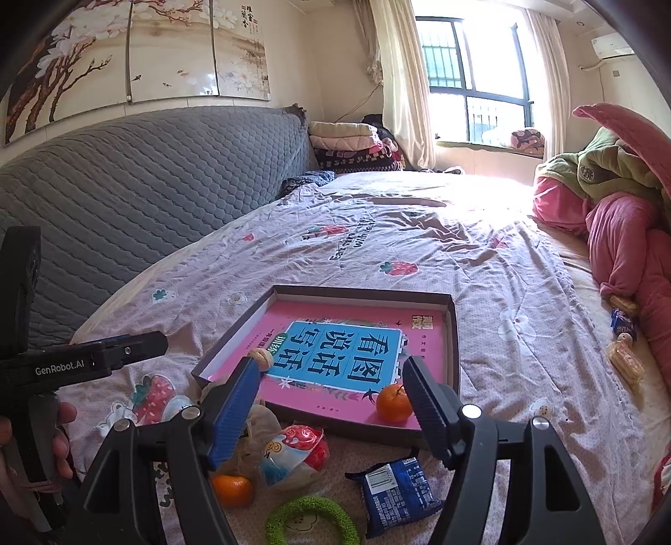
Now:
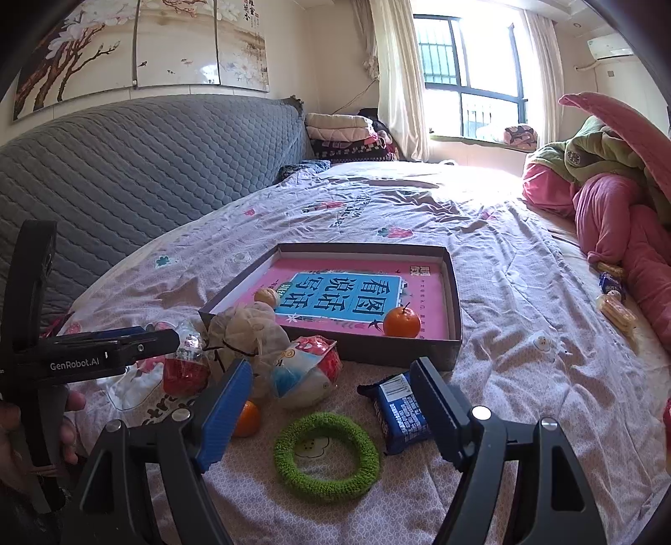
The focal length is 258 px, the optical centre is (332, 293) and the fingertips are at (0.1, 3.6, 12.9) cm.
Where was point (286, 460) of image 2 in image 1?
[276, 537]
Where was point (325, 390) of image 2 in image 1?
[312, 478]
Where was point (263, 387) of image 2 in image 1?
[254, 470]
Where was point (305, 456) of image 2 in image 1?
[295, 529]
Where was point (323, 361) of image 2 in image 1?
[309, 456]
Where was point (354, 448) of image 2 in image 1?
[338, 530]
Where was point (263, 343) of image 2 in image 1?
[253, 424]
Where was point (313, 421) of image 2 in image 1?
[301, 505]
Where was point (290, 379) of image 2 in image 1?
[277, 473]
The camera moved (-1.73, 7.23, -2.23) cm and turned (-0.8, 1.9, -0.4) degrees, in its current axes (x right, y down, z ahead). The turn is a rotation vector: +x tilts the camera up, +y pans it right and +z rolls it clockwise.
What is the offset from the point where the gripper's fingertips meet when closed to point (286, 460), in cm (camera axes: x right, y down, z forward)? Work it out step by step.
Same point in image 1: (276, 537)
Lens distortion: too large to triangulate
Depth by eye: about 15.5 cm
Right of the camera: about -3.4 cm
Down from the camera: about 12.0 cm
Offset = (right, down, depth) - fingertips = (-3.4, 12.0, 15.5) - (0.1, 3.6, 12.9) = (-3.5, 8.4, 2.6) cm
Between the fingers? no
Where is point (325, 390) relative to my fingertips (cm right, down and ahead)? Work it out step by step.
Same point in image 1: (312, 478)
Lens distortion: too large to triangulate
Depth by eye: about 19.5 cm
Right of the camera: about -0.6 cm
Down from the camera: about 7.7 cm
Offset = (right, down, depth) - fingertips = (-0.6, 7.7, 19.5) - (0.1, 3.6, 12.9) = (-0.7, 4.1, 6.6) cm
Between the fingers? no
